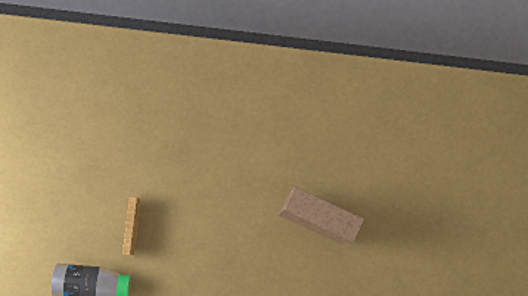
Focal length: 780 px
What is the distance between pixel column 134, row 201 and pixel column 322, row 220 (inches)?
Approximately 9.5 inches

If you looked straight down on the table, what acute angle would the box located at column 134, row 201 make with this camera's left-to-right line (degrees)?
Approximately 84 degrees

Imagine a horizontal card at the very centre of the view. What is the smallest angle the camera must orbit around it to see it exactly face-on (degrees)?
Approximately 8 degrees

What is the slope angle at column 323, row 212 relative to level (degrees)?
Approximately 0 degrees

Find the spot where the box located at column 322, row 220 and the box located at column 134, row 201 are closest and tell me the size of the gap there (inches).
Approximately 7.1 inches

